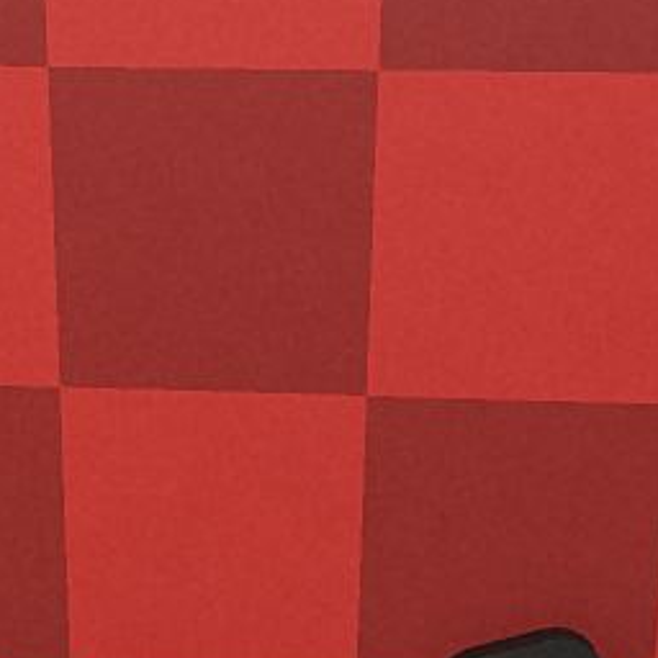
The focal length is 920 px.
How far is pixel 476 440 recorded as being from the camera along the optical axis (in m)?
0.139

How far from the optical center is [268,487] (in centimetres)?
14.0

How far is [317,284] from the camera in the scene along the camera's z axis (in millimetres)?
135

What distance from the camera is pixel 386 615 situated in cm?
14.3

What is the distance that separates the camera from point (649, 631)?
0.144 m

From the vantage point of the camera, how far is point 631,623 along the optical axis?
143mm
